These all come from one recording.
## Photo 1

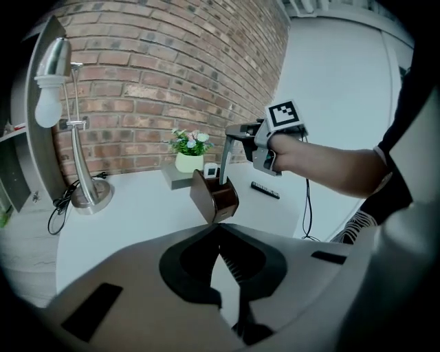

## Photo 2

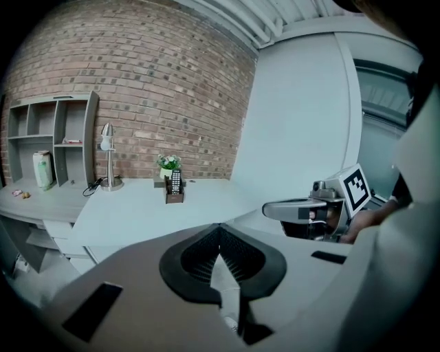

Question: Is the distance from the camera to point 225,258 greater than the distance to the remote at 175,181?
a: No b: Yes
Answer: a: No

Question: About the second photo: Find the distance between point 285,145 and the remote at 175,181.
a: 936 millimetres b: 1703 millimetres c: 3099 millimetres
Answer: a: 936 millimetres

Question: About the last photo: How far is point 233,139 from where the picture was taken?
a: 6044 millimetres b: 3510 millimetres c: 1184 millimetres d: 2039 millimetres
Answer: c: 1184 millimetres

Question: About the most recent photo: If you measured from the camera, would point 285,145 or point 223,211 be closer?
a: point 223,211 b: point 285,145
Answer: a: point 223,211

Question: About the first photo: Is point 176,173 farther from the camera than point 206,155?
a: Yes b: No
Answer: b: No

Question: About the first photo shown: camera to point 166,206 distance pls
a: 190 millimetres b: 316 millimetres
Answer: b: 316 millimetres

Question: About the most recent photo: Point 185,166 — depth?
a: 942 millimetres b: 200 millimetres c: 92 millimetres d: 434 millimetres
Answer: a: 942 millimetres

